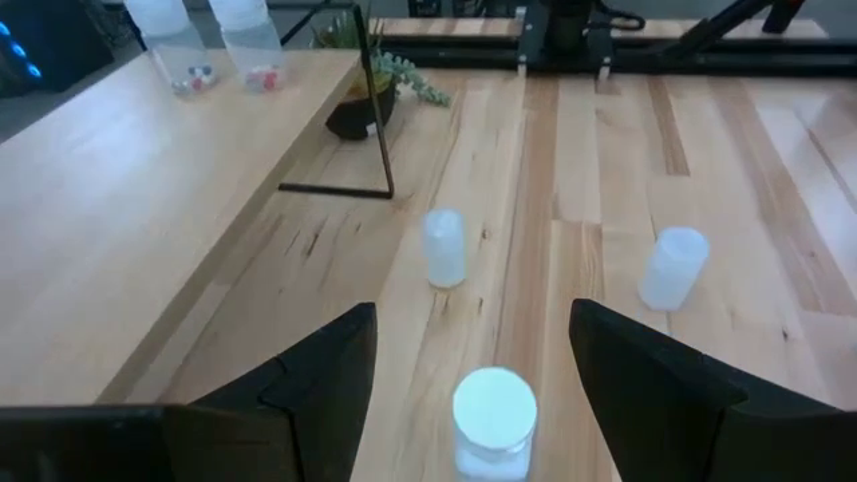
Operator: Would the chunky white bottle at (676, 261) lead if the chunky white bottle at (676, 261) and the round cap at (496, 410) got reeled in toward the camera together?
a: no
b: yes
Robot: a
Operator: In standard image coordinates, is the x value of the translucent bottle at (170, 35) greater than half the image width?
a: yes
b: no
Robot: b
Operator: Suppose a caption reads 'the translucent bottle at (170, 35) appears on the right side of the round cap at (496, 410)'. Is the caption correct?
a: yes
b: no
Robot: b
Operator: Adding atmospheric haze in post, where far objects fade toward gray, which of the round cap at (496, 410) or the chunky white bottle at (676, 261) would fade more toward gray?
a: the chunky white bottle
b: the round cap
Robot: a
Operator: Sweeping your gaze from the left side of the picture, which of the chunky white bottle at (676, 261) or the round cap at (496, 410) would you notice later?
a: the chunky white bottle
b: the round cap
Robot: a
